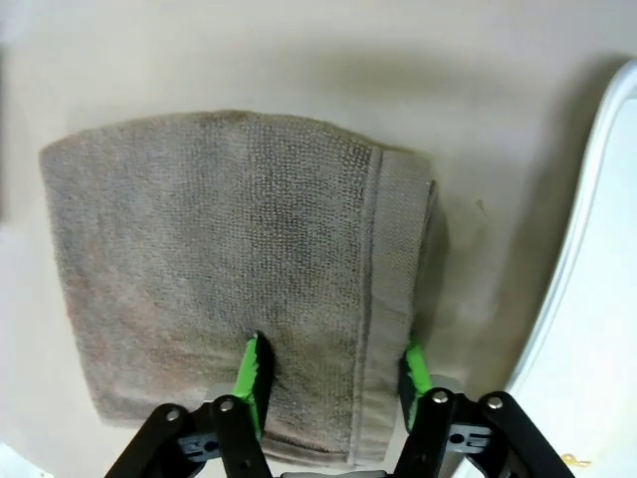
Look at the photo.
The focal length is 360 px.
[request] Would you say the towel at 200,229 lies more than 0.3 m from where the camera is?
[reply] No.
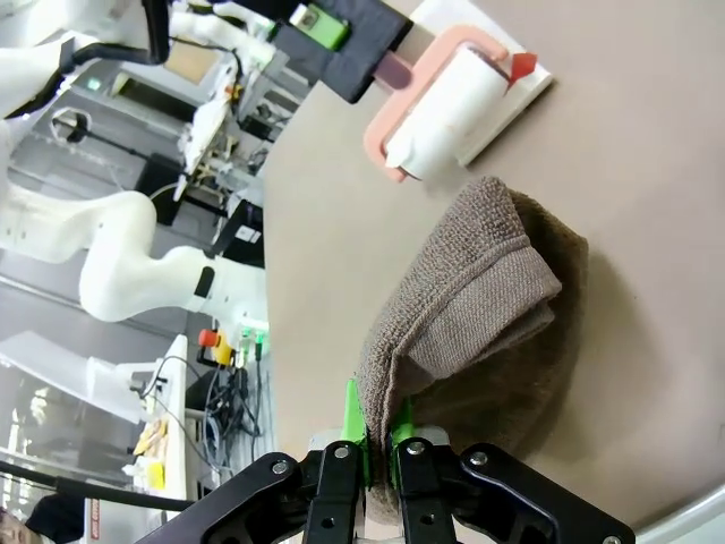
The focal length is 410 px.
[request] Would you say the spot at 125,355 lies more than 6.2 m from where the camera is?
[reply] No.
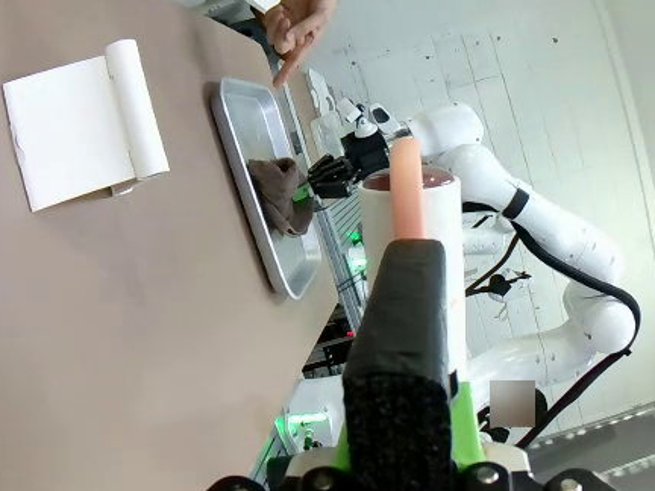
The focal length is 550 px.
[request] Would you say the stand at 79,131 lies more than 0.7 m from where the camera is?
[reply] No.
